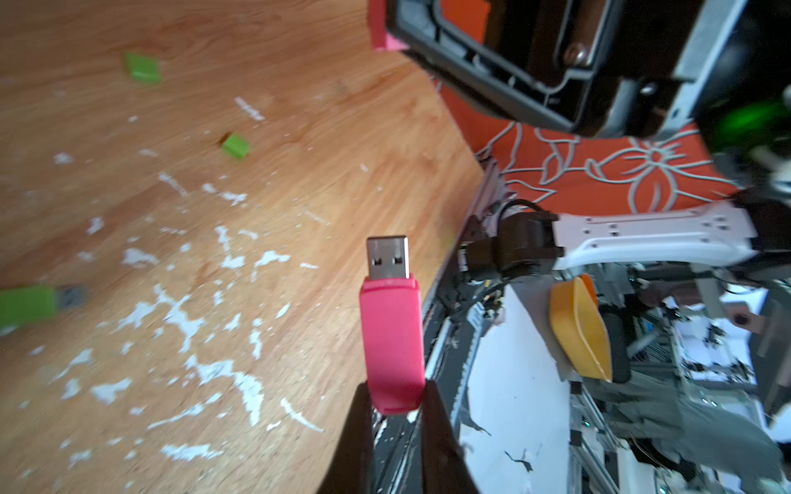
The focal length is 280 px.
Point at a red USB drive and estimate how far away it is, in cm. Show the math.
Position in the image: (391, 316)
Edge pixels: (386, 237), (397, 413)
Size in pixels = sqrt((397 - 386)^2 + (413 - 237)^2) = 176 px
Actual size ≈ 5.2 cm
Distance = focal length * actual size / size in pixels = 280 * 5.2 / 176 = 8.3 cm
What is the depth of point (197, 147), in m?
0.23
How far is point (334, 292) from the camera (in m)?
0.29
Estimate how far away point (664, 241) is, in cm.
35.1
